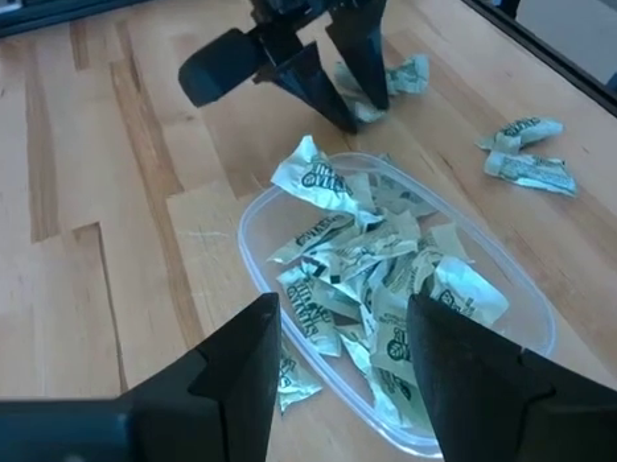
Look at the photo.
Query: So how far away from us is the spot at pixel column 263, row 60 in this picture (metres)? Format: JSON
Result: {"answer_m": 0.260}
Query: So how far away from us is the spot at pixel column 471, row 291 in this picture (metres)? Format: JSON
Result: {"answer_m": 0.182}
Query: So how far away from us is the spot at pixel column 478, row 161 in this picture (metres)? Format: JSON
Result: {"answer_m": 0.289}
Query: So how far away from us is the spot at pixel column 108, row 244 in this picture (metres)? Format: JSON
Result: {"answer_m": 0.265}
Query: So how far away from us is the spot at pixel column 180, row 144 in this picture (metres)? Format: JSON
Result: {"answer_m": 0.315}
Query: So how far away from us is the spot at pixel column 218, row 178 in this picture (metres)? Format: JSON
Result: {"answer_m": 0.293}
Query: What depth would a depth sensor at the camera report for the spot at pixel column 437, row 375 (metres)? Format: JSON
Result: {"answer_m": 0.085}
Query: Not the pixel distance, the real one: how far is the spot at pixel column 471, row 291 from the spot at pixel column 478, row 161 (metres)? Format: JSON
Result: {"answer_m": 0.137}
